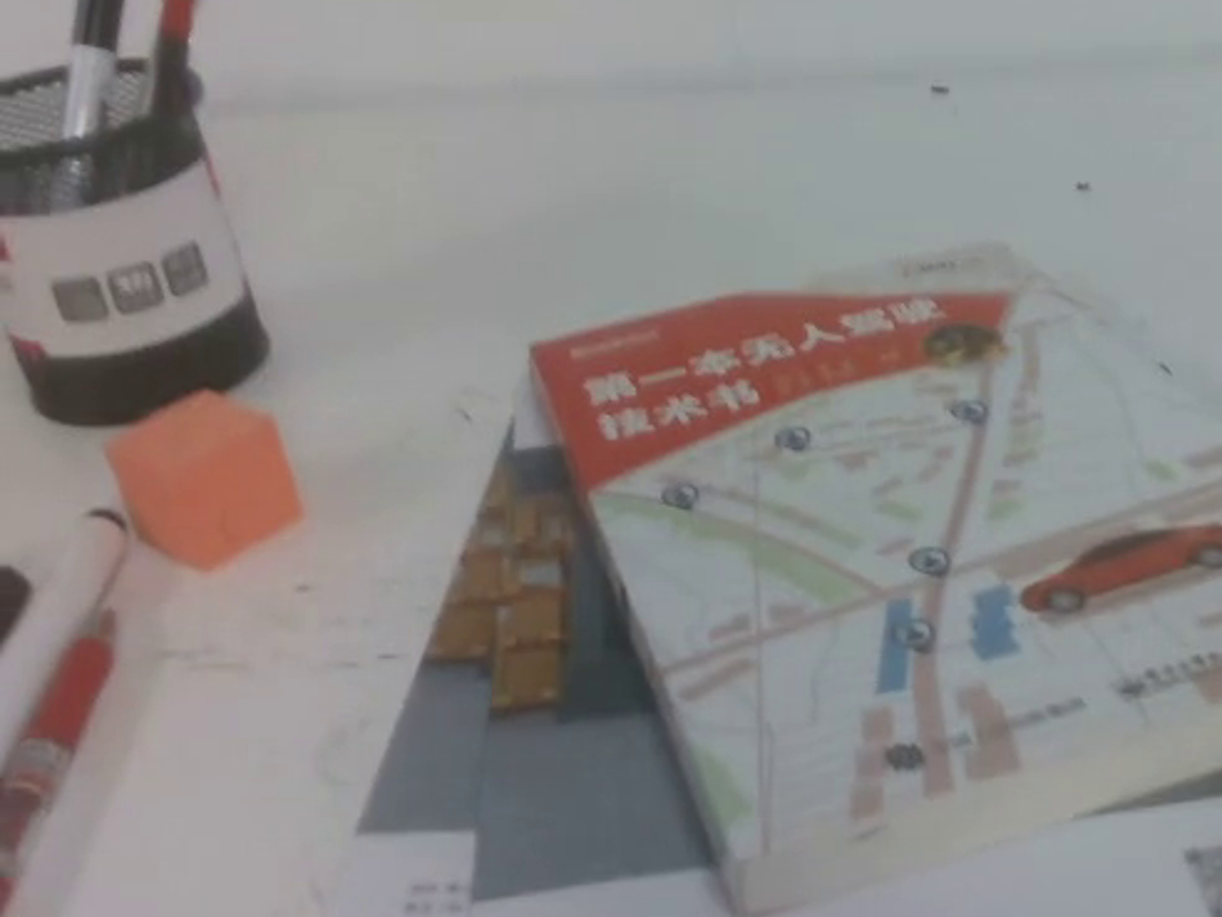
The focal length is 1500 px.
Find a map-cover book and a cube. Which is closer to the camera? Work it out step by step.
Map-cover book: pixel (952, 570), depth ≈ 39.6 cm
Cube: pixel (207, 483), depth ≈ 43.9 cm
Compare the depths: 39.6 < 43.9
Closer to the camera: map-cover book
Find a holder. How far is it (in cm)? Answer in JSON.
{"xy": [130, 314], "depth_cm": 53.3}
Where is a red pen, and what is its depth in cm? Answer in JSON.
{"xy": [85, 682], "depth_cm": 39.6}
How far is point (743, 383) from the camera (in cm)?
50.1
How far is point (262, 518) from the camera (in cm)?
45.6
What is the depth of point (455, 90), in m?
0.88
